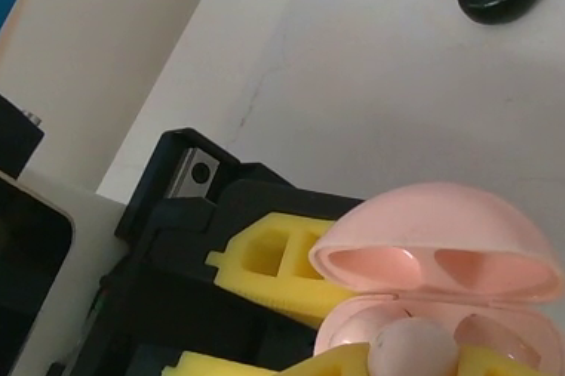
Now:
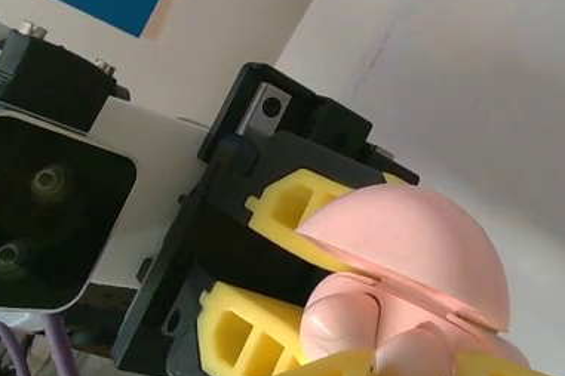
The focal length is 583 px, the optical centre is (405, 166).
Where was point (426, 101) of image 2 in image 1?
[304, 162]
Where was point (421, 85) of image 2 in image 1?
[298, 144]
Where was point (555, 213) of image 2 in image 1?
hidden
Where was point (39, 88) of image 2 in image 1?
moved
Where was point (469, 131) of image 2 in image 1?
[354, 193]
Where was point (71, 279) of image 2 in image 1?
moved
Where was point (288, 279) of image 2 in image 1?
out of view
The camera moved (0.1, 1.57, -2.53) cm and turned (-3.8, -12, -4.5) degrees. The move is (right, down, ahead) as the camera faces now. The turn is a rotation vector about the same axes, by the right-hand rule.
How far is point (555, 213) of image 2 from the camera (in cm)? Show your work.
Match in image 1: hidden, so can't triangulate
Depth ≈ 28.9 cm
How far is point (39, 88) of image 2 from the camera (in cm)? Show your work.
Match in image 1: it moved, so can't triangulate
Depth ≈ 12.7 cm
